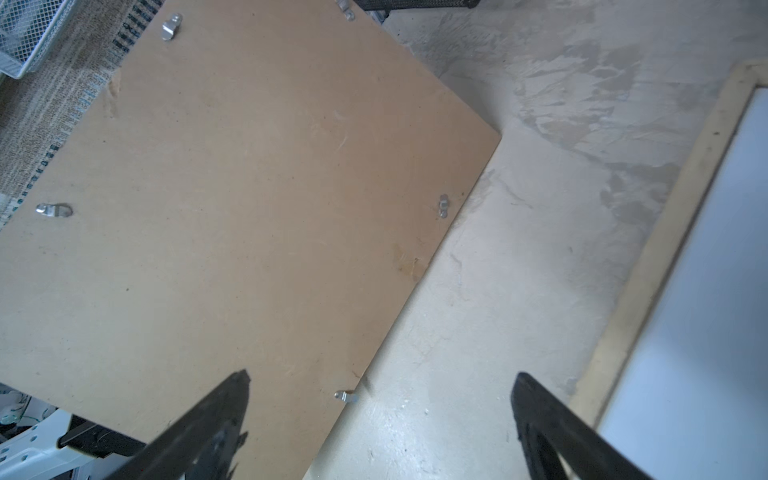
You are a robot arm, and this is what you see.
lateral and vertical fingertip move to the brown backing board @ (270, 149) - 3.6 inches left and 1.8 inches up
forward fingertip travel left to the brown backing board @ (270, 149) - 7.0 inches
lateral correction for the small metal clip @ (444, 197) - Right
the small metal clip @ (444, 197) axial distance ahead of gripper - 8.1 inches
